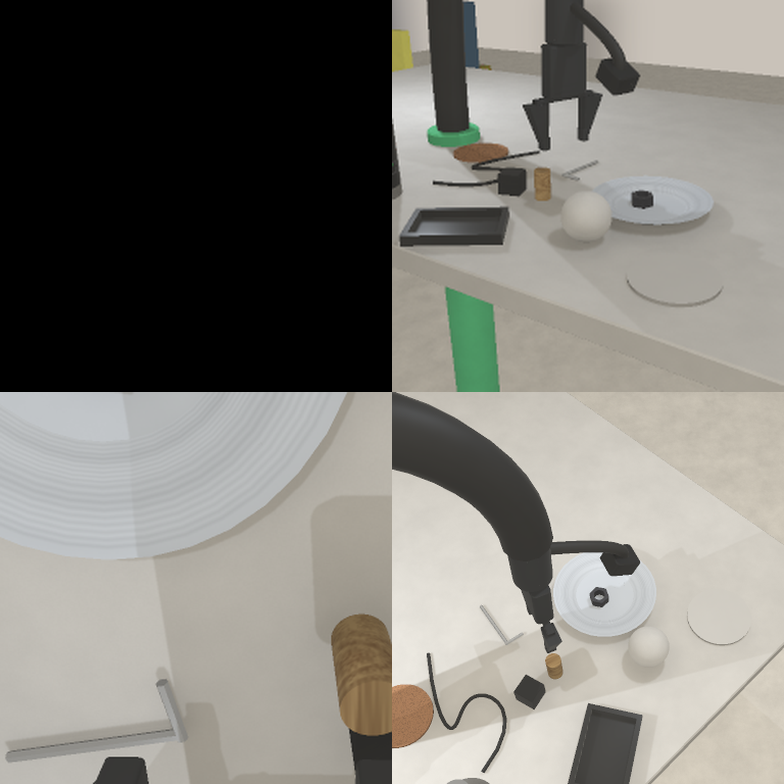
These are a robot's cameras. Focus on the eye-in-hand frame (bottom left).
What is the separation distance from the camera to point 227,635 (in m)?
0.19

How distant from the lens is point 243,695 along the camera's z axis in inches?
8.02

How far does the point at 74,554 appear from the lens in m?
0.17

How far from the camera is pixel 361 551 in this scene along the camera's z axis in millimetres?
168

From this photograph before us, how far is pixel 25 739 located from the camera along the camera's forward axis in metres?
0.23

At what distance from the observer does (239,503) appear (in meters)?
0.15

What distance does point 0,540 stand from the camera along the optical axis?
0.19 metres

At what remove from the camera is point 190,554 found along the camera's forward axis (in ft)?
0.59

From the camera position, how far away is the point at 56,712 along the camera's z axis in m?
0.22
